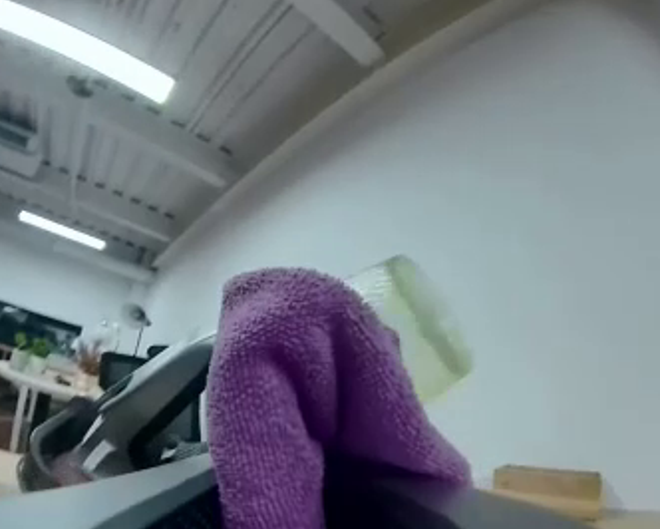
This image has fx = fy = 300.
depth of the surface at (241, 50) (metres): 1.6
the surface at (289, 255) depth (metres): 1.6
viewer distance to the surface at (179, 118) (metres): 2.1
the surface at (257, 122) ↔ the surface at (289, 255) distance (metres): 1.2
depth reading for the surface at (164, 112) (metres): 2.1
